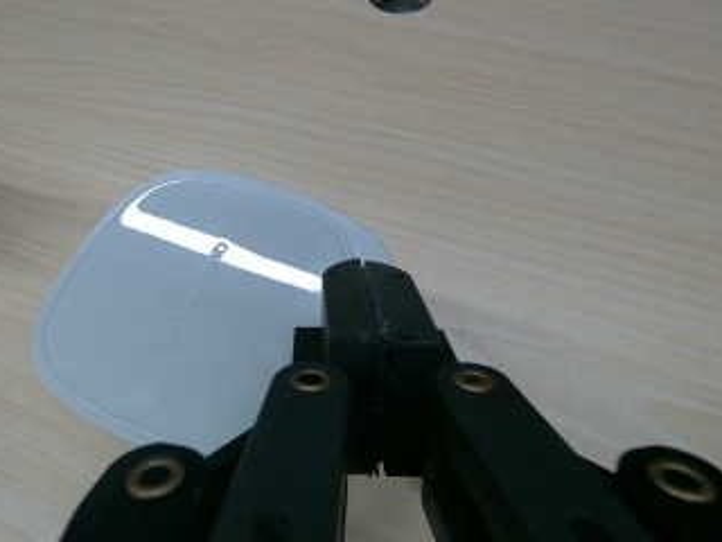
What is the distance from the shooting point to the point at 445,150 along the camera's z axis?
11.70 inches

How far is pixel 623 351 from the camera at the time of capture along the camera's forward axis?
0.235m

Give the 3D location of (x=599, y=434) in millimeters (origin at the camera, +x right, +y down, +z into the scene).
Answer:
(101, 70, 217)

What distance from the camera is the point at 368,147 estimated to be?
0.978 feet

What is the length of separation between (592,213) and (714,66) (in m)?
0.154

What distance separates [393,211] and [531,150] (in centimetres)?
9.3

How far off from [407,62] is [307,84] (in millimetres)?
70

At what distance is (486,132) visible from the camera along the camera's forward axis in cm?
30.4

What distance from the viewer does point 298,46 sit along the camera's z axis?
0.348 meters

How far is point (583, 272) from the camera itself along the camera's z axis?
0.256 metres

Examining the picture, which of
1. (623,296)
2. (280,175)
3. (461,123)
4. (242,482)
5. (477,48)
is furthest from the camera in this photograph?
(477,48)

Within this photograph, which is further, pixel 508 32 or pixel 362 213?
pixel 508 32

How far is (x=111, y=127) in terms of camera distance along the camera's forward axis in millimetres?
308

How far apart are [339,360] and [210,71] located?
0.314 m

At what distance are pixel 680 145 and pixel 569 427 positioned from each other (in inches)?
7.38

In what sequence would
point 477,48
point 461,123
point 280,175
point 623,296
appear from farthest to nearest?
point 477,48 → point 461,123 → point 280,175 → point 623,296

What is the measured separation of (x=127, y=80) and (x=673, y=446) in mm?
380

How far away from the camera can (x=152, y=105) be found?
0.318 m

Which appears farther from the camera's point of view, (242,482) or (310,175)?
(310,175)

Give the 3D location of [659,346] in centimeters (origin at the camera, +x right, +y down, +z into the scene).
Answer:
(13.7, 3.5, 23.7)

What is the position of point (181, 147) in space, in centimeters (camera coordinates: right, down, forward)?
(-11.3, -7.7, 29.9)

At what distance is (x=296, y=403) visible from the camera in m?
0.067

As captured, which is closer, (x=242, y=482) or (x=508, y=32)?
(x=242, y=482)
